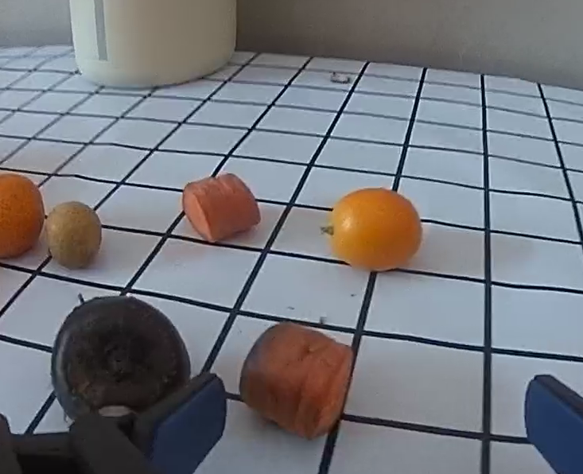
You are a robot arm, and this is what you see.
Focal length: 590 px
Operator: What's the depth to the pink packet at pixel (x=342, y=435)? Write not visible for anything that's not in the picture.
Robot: not visible
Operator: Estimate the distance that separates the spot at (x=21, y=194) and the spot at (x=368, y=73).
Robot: Measured point to point, the spot at (x=21, y=194) and the spot at (x=368, y=73) are 0.290 metres apart.
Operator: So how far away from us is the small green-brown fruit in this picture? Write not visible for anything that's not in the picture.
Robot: From the viewpoint of this photo, the small green-brown fruit is 0.234 metres away.
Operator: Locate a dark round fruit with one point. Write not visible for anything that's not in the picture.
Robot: (x=121, y=357)
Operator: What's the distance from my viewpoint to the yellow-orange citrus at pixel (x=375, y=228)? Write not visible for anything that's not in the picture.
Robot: The camera depth at the yellow-orange citrus at pixel (x=375, y=228) is 0.224 metres.
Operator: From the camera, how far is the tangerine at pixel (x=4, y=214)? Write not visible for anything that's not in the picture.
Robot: The tangerine at pixel (x=4, y=214) is at a depth of 0.236 metres.
